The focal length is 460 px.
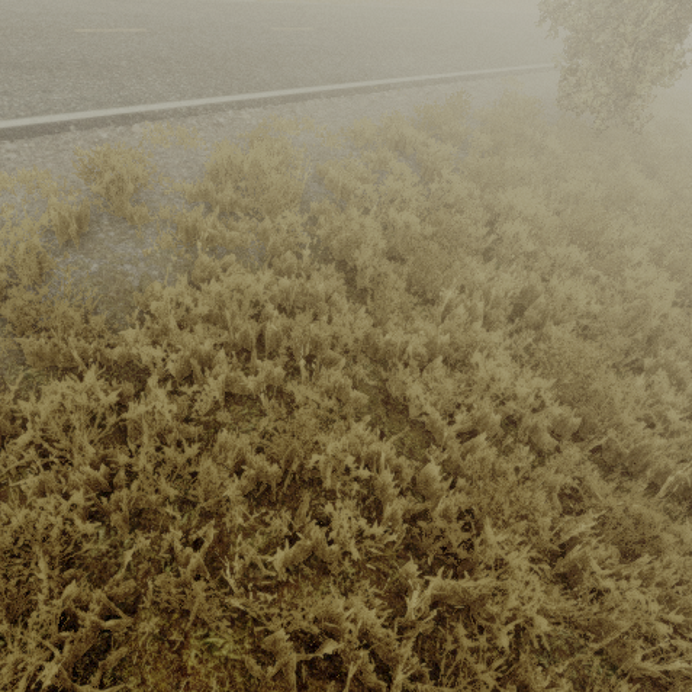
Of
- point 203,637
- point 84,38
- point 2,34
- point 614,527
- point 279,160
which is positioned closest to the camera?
point 203,637

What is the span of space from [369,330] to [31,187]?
4193mm

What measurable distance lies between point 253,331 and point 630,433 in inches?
137

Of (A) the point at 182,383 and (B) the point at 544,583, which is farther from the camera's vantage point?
(A) the point at 182,383

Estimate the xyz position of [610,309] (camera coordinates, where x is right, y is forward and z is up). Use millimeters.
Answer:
(3045, 5622, 440)

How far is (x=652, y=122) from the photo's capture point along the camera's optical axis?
11.9m

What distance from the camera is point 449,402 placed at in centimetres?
423

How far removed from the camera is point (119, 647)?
2.64 m

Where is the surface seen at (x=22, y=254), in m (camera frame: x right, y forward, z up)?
(-2.83, 3.82, 0.80)

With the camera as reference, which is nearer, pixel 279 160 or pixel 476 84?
pixel 279 160

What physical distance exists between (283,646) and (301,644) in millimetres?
268

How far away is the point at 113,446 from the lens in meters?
3.43

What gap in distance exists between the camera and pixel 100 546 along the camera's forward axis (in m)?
2.69

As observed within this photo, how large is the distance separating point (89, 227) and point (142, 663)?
4.17 metres

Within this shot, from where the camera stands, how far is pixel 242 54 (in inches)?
377

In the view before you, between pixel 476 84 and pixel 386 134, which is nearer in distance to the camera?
pixel 386 134

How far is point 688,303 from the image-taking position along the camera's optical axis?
6.45 metres

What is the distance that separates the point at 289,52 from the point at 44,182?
291 inches

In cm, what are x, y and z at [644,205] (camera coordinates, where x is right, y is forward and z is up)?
(517, 837, 248)

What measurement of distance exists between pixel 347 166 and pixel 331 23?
362 inches

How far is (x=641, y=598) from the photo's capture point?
2984mm

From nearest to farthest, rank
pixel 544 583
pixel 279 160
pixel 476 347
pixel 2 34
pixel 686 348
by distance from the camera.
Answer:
pixel 544 583 → pixel 476 347 → pixel 686 348 → pixel 279 160 → pixel 2 34

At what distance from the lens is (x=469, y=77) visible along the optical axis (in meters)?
12.5
